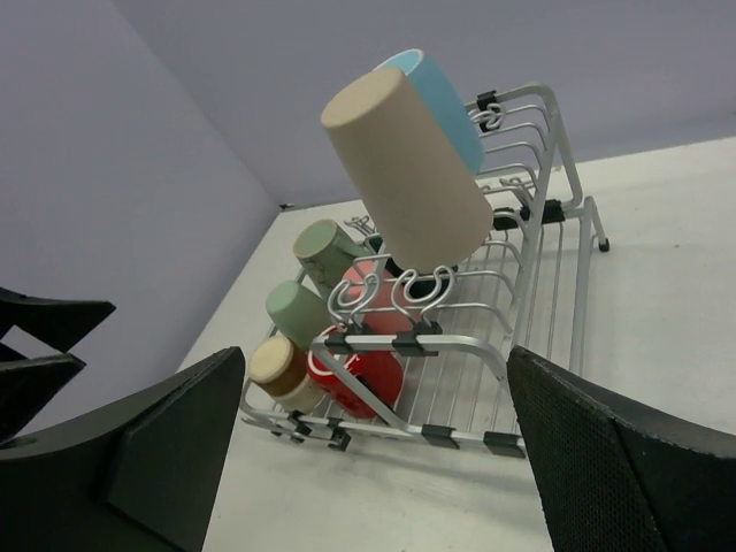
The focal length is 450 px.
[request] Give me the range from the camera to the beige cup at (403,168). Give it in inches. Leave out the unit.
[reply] 11.1
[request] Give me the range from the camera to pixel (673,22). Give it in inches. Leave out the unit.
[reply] 21.4
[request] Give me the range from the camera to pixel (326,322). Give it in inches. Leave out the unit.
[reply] 23.4
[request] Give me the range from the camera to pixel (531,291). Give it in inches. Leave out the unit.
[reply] 22.9
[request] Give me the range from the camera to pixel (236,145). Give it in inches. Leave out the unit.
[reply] 40.2
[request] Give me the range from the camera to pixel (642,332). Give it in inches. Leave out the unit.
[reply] 18.8
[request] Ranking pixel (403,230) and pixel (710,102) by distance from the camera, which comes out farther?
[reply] pixel (710,102)
